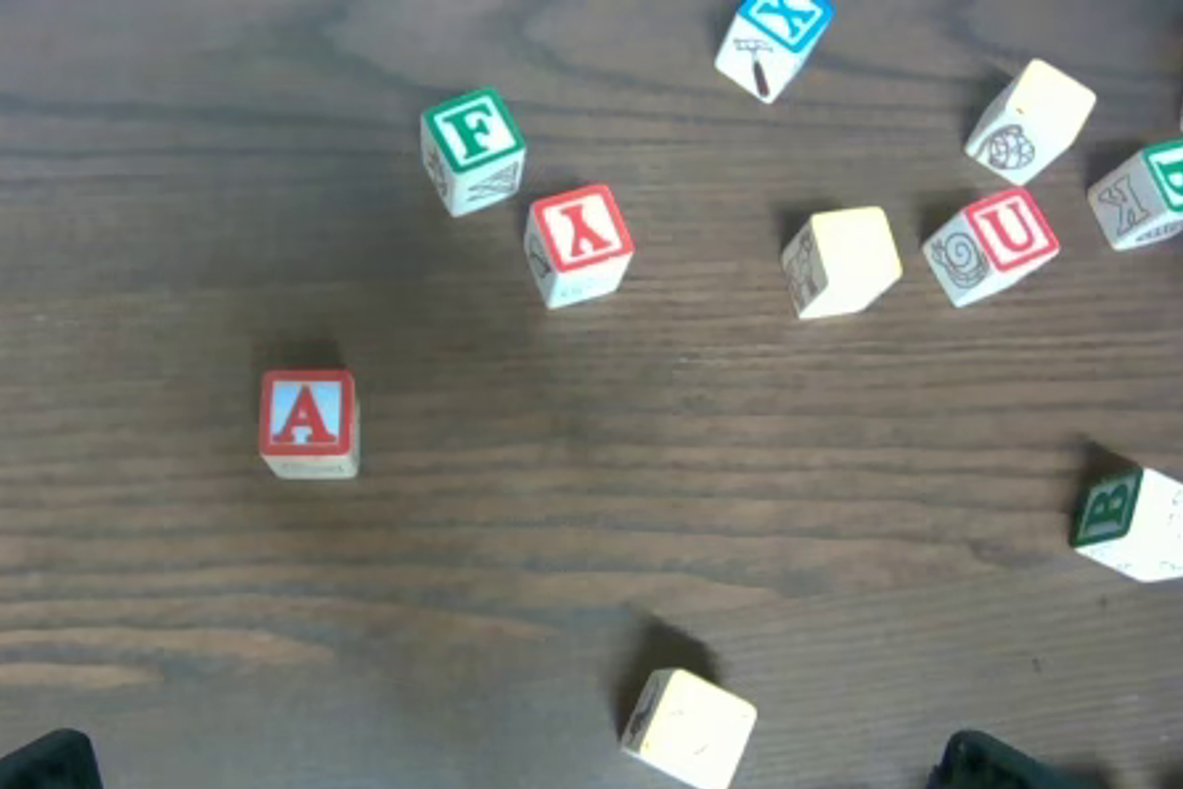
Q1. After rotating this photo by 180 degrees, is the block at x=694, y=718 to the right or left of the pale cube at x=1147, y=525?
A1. right

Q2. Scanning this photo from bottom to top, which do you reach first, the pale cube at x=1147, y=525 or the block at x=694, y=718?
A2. the block

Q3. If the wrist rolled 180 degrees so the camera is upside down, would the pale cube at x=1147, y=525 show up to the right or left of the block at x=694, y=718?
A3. left

